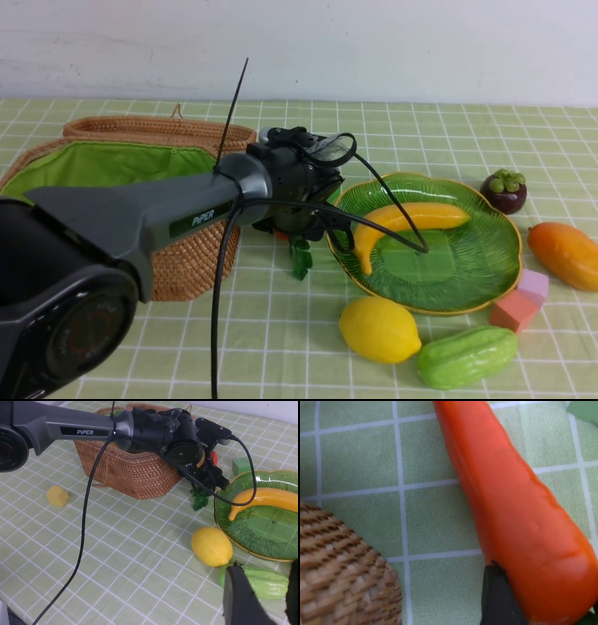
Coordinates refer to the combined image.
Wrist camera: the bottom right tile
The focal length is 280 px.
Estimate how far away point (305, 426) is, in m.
0.165
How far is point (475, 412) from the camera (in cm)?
11.5
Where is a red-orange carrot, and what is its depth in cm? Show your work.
Pixel: (519, 519)
Edge pixels: (476, 531), (543, 483)
Apparent size = √((543 - 476)² + (531 - 483)²) = 82 px
Actual size ≈ 3.2 cm
Depth = focal length × actual size / apparent size = 280 × 3.2 / 82 = 10.9 cm
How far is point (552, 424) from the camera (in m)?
0.152
